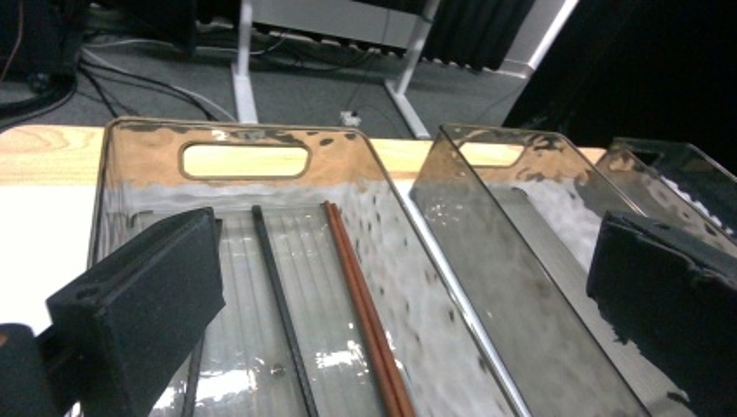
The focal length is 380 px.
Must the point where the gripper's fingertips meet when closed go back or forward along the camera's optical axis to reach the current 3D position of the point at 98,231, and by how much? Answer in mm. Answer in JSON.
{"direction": "forward", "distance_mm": 41}

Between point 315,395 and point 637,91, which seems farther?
point 637,91

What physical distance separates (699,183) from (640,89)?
3.108ft

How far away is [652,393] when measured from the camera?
0.919 ft

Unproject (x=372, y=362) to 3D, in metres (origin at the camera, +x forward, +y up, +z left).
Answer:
(0.229, -0.093, -0.003)

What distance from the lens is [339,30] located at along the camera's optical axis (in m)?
1.563

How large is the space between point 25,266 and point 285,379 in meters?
0.161

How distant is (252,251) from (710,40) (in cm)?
136.9

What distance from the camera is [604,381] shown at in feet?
0.628

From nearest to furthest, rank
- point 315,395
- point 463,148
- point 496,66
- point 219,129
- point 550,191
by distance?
point 315,395
point 219,129
point 463,148
point 550,191
point 496,66

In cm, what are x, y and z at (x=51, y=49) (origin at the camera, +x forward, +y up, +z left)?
(110.1, 47.0, 93.2)

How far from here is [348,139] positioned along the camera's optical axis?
0.267 m

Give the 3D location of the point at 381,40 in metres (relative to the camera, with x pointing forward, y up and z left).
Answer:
(1.668, 0.747, -0.057)

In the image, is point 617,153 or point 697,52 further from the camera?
point 697,52

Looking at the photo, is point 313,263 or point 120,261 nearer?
point 120,261

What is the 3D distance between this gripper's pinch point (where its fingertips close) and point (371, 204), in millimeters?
150

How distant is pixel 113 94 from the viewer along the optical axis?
4.321 ft

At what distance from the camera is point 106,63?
142.1cm

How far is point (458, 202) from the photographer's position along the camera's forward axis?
29.5cm

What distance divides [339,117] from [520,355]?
4.826ft

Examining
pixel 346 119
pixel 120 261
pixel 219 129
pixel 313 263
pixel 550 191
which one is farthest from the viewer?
pixel 346 119

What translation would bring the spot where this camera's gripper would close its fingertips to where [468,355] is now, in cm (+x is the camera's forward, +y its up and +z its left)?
(6.6, -6.2, -3.8)

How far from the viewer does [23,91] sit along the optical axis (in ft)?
3.847

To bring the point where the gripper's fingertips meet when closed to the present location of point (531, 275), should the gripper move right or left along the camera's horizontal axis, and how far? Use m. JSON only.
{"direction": "right", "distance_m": 0.090}

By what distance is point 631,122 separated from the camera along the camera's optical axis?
4.034 ft

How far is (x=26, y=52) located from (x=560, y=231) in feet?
4.777

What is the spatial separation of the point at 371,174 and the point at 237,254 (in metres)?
0.106
